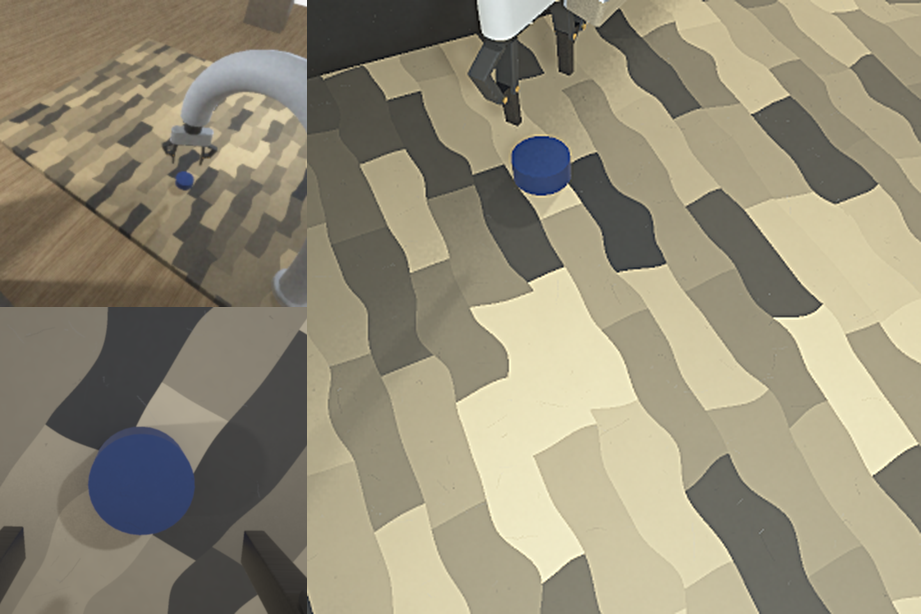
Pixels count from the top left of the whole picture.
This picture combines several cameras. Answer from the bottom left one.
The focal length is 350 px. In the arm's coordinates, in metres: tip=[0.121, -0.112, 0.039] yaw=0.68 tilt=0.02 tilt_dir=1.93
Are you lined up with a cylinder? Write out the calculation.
Cylinder: at (140, 481)
Where the gripper would land: (133, 481)
Error right in the picture ≈ 0.004 m
Error up in the picture ≈ 0.000 m
Picture right, in the arm's axes = (cos(yaw), sin(yaw)) = (cos(0.68), sin(0.68)) = (0.778, 0.629)
Picture up, in the arm's axes = (-sin(yaw), cos(yaw)) = (-0.629, 0.778)
Move = error right * picture right + error up * picture up = 0.004 * (0.778, 0.629) + 0.000 * (-0.629, 0.778) = (0.003, 0.003) m
Goal = tip + move = (0.121, -0.112) + (0.003, 0.003) = (0.124, -0.109) m
Distance to move = sqrt(0.003^2 + 0.003^2) = 0.004 m
Lined up (within 0.02 m)? 0.004 < 0.02, so yes
